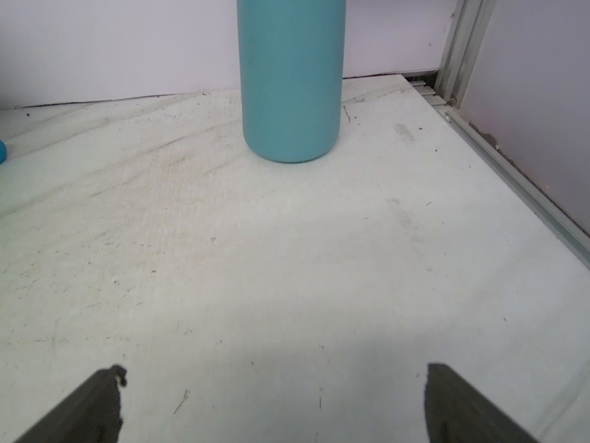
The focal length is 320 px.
Between point <253, 87> and point <45, 408>, the more distant from the lens is point <253, 87>.
The vector from point <253, 87> to point <496, 58> has a length of 30 cm.
From the lens, point <496, 58> is about 38 cm away.
The image puts point <46, 174> at a depth of 30 cm.
From where the picture was taken, point <210, 108> is about 40 cm away.
The distance separating point <46, 174> and point <210, 108> is roughly 19 cm.
Along the camera's viewing axis, point <285, 386> is 18 cm out.
From where the picture was taken, point <250, 188> is about 29 cm away.
